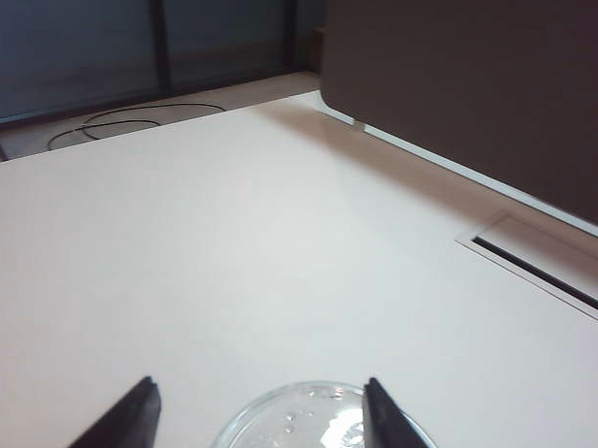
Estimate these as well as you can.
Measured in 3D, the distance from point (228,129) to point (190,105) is 206 cm.
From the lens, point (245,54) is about 298 cm away.
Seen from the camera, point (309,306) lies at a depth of 43 cm.
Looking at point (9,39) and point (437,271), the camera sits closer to point (437,271).
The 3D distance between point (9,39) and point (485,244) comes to 244 cm.
